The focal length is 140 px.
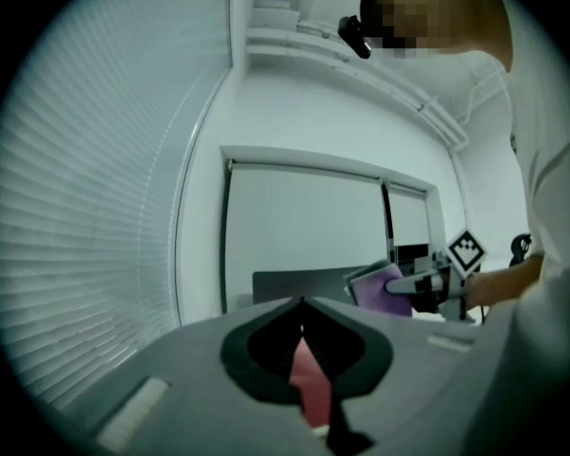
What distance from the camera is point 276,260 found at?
3.104 ft

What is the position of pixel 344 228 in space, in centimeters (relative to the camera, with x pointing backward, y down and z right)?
(-104.6, 0.3, 46.5)

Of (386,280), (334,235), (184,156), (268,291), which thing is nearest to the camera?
(386,280)

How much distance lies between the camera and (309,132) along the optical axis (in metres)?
0.968

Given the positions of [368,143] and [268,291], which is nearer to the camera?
[268,291]

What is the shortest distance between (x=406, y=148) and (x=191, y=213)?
205.3cm

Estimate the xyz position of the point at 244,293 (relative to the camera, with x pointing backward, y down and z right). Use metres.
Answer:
(-0.882, 0.440, -0.276)

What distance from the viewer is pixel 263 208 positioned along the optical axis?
990mm

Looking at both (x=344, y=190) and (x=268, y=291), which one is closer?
(x=268, y=291)

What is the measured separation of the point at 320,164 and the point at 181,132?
0.966 metres

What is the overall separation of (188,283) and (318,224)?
87.5 cm

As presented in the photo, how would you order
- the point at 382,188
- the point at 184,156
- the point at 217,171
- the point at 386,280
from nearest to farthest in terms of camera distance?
the point at 386,280, the point at 184,156, the point at 217,171, the point at 382,188

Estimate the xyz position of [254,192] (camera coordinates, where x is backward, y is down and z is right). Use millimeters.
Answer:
(-1003, -262, -222)

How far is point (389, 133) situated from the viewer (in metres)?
1.125

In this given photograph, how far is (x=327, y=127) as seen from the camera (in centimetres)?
100.4

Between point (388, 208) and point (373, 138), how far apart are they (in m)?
0.720

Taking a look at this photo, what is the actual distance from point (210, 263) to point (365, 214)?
4.056ft

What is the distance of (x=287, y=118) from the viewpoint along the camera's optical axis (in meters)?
0.969

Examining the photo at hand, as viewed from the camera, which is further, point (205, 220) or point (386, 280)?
point (205, 220)

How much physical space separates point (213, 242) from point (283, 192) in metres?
0.602

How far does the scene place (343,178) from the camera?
111.9cm

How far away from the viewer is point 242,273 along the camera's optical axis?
904 millimetres

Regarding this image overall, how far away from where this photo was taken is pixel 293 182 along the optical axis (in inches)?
41.45
